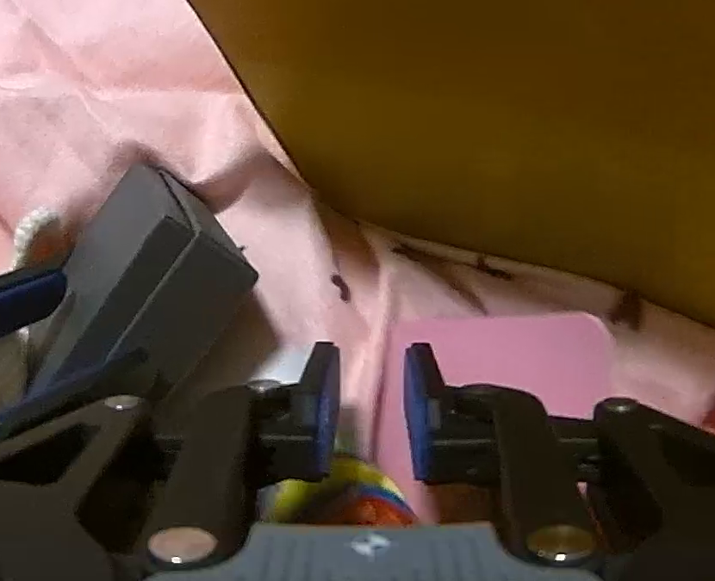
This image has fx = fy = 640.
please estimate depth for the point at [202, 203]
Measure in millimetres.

211

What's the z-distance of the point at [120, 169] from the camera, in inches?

8.4

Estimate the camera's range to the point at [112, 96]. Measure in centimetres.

21.9

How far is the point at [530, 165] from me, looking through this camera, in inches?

5.8

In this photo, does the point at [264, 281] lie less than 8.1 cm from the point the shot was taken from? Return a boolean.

false

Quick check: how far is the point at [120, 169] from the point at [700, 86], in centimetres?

18.5

